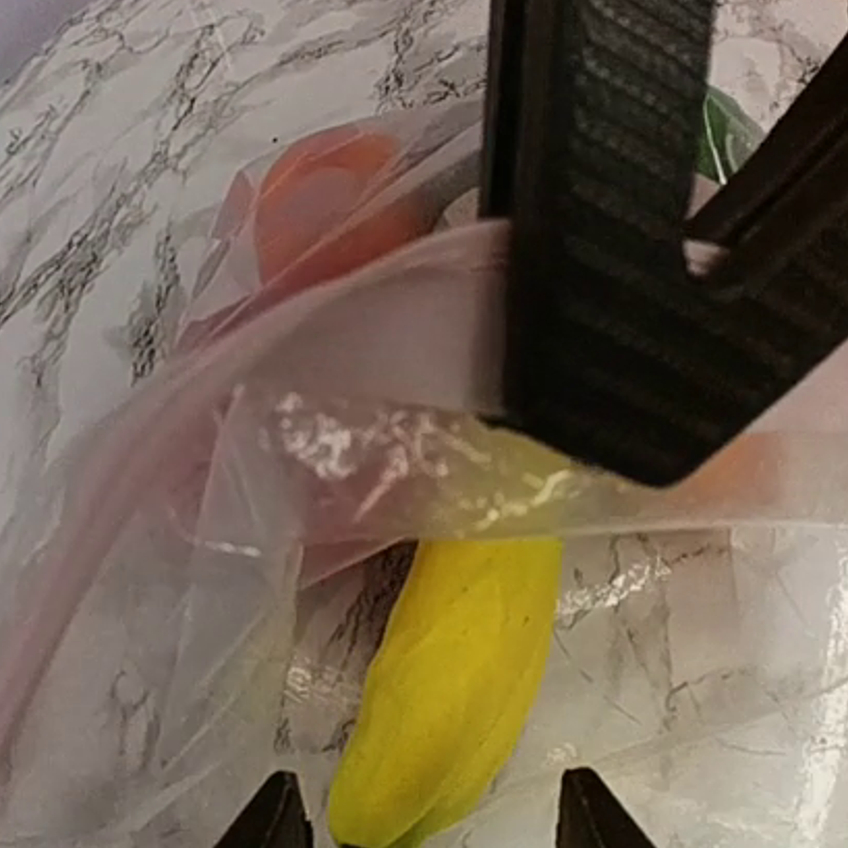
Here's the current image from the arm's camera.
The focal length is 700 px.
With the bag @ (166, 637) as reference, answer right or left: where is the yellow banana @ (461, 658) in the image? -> Right
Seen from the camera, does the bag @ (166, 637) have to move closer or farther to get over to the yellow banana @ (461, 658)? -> Closer
